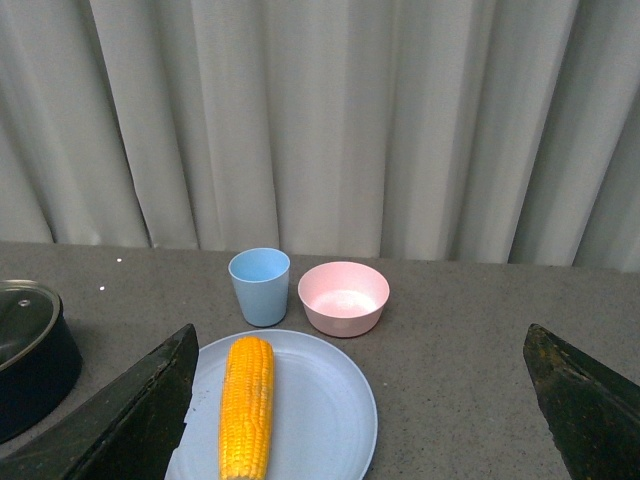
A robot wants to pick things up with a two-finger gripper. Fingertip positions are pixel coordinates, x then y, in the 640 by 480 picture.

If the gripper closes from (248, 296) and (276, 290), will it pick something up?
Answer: No

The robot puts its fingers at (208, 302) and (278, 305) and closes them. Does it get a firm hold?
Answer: No

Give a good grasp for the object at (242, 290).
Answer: [[226, 299], [297, 290]]

